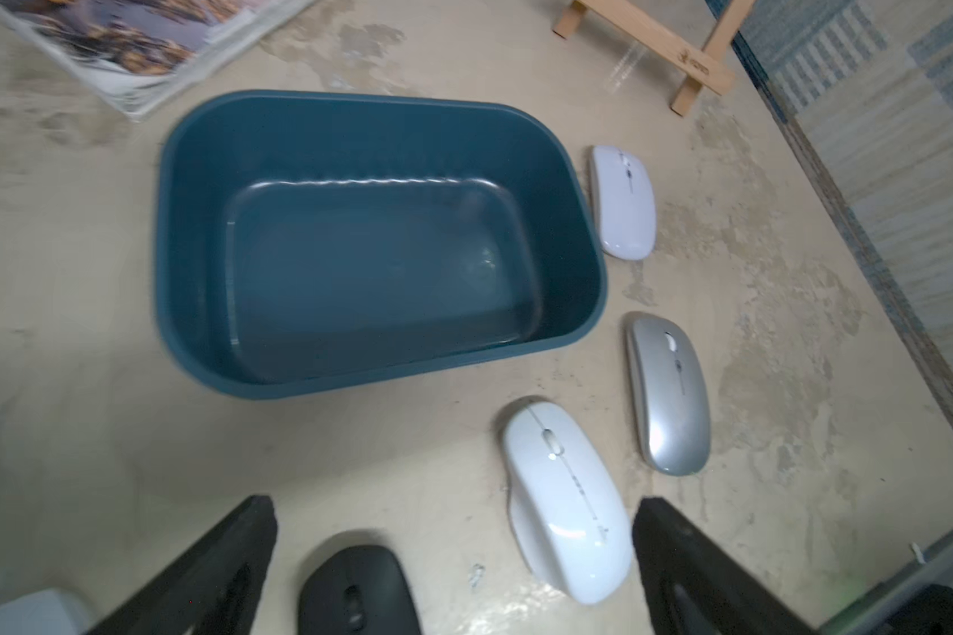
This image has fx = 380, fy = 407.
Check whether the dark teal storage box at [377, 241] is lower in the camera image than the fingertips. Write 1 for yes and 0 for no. 0
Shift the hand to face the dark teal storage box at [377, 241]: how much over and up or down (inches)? 2.2 in left / 0.1 in up
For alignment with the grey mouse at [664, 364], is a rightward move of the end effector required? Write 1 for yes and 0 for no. 1
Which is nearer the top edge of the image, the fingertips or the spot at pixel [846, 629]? the fingertips
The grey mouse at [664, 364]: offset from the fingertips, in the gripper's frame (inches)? 6.2 in right / 3.4 in down / 7.0 in forward
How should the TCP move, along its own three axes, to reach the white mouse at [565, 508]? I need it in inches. 2.4 in right / 4.5 in down / 3.3 in forward
